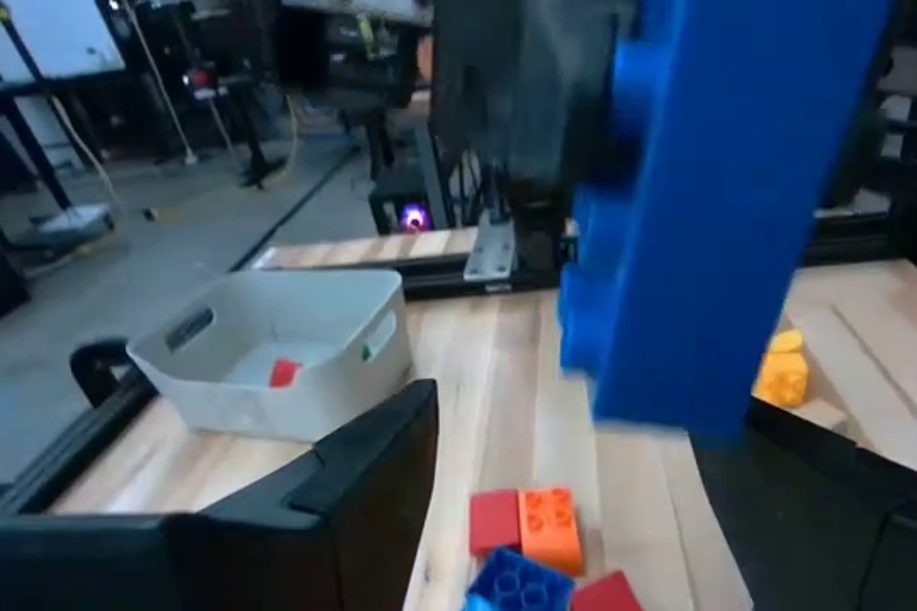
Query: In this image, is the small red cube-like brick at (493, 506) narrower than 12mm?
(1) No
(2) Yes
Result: (1)
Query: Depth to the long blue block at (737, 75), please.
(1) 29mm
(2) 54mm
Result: (2)
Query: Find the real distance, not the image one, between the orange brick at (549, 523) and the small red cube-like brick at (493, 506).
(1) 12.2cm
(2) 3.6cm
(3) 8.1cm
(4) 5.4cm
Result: (2)
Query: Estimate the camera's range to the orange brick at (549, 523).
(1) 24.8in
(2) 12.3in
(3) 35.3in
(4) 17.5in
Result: (2)
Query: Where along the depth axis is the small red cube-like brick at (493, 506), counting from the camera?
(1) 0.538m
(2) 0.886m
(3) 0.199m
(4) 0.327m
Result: (4)
